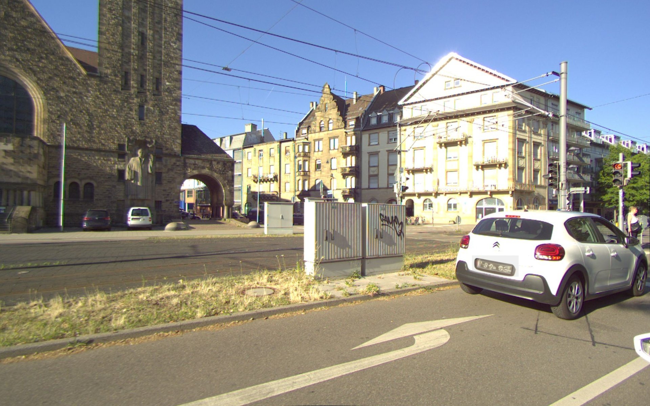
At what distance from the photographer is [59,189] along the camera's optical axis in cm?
2892

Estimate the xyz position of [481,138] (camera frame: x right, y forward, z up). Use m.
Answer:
(21.58, 46.84, 8.99)

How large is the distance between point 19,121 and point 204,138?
15.0m

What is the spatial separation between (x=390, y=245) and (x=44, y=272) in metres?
7.23

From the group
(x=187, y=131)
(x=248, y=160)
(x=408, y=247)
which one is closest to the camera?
(x=408, y=247)

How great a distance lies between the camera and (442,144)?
49919 mm

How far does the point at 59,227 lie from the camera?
2420cm

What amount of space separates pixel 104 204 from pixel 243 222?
12403 millimetres

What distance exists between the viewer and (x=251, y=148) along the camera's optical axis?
73057 millimetres

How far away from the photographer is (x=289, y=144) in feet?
219

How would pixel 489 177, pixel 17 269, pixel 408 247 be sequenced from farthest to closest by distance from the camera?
pixel 489 177
pixel 408 247
pixel 17 269

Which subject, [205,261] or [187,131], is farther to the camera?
[187,131]

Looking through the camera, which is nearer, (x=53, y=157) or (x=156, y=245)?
(x=156, y=245)

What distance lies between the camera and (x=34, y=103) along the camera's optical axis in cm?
2803

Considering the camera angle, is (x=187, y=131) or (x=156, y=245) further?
(x=187, y=131)

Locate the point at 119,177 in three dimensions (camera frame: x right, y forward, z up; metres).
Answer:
(-19.41, 31.07, 2.51)

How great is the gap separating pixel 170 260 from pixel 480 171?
152ft

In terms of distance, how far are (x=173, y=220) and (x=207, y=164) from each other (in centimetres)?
699

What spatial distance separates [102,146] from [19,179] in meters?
6.89

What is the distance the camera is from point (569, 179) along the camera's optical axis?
186 ft

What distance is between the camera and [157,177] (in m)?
32.8

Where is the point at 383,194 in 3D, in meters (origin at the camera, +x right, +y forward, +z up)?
(9.23, 55.09, 1.83)

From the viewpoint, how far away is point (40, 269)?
695 centimetres
